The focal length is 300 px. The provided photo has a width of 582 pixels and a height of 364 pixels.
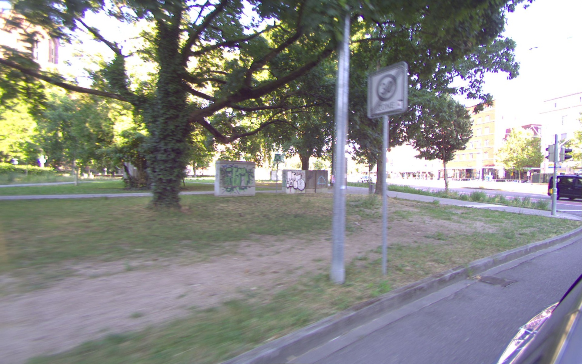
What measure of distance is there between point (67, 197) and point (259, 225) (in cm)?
850

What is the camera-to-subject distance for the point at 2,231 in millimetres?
5649

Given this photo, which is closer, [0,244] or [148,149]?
[0,244]

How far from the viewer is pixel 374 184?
18.7 metres

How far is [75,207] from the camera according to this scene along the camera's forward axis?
27.1 ft

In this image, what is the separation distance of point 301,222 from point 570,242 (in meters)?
6.47

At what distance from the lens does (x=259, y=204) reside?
11.0 m

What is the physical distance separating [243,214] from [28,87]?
836cm

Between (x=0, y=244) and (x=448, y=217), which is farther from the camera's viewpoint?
(x=448, y=217)

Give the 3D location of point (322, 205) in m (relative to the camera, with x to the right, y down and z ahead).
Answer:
(1.32, 0.98, 11.42)

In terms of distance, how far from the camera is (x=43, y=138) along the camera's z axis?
2326 centimetres

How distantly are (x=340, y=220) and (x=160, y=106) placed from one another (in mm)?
5970

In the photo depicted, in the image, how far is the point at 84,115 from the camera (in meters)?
17.9

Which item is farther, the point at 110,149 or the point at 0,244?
the point at 110,149

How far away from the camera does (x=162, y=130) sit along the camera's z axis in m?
8.40

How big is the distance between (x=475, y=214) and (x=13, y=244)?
13.1 m

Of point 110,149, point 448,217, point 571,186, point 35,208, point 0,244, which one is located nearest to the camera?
point 0,244

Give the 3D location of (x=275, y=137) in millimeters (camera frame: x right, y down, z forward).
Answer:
(-659, -2127, 16294)

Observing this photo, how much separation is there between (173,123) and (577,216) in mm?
15741

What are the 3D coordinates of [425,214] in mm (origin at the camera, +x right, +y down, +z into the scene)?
(4871, 1221, 10593)

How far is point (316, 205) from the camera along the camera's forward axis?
1142cm

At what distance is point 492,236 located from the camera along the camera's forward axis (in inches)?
281

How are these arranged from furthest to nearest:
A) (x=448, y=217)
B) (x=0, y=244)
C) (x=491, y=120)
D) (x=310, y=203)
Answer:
(x=491, y=120) → (x=310, y=203) → (x=448, y=217) → (x=0, y=244)
